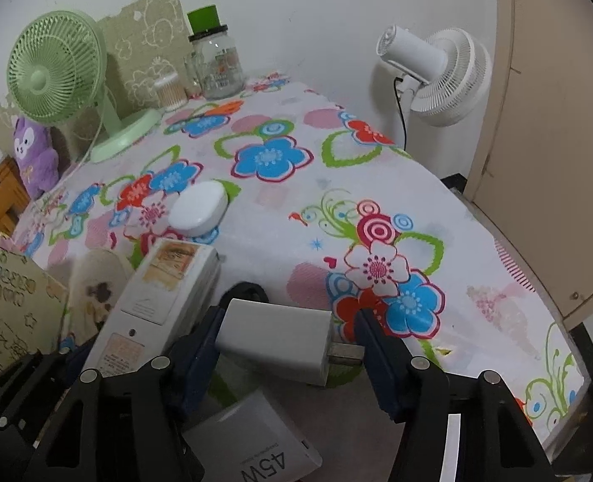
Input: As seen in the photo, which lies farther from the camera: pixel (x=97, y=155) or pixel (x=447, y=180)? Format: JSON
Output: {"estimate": "pixel (x=447, y=180)"}
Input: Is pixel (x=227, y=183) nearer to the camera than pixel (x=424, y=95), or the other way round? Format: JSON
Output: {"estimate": "pixel (x=227, y=183)"}
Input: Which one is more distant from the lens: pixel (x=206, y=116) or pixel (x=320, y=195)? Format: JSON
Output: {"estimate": "pixel (x=206, y=116)"}
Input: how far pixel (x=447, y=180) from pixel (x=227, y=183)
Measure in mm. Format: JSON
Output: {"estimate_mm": 1203}
